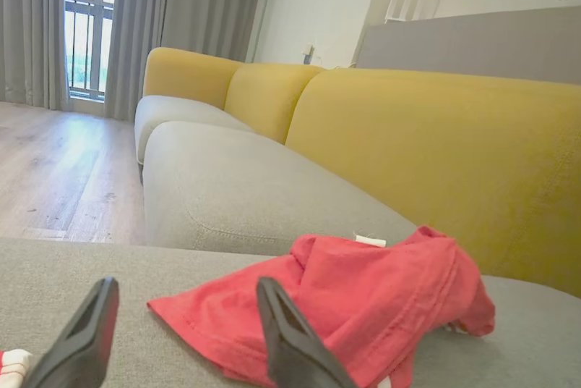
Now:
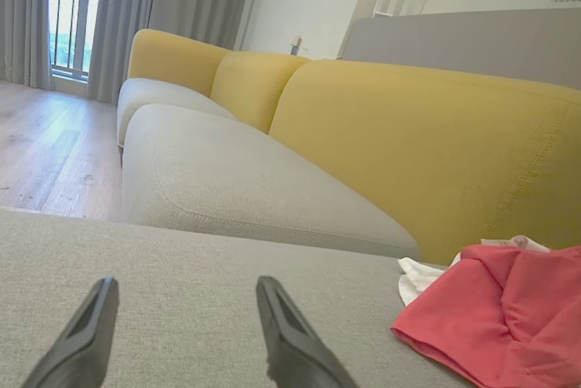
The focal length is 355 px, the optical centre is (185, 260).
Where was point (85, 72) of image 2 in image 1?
[102, 92]
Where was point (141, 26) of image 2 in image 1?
[155, 44]
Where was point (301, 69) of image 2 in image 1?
[315, 78]
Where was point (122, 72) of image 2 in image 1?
[137, 90]
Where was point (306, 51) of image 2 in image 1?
[319, 60]
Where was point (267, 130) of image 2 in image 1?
[284, 141]
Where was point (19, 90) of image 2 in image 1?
[40, 113]
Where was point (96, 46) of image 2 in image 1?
[111, 66]
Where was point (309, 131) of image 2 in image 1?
[327, 140]
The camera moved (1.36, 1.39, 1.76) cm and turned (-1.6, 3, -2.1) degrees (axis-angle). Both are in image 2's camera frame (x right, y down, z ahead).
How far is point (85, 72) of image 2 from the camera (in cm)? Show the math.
Same point in image 1: (102, 92)
Lens distortion: small
With the camera's turn undone = (102, 92) rotated by (1.6, -3, 2.1) degrees = (87, 74)
Parallax in x = 87 - 85 = 2 px, too small to triangulate
Depth ≈ 335.4 cm
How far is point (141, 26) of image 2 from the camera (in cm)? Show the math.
Same point in image 1: (155, 44)
Lens distortion: small
With the camera's turn undone = (155, 44) rotated by (1.6, -3, 2.1) degrees = (144, 28)
Parallax in x = 144 - 141 = 3 px, too small to triangulate
Depth ≈ 309.0 cm
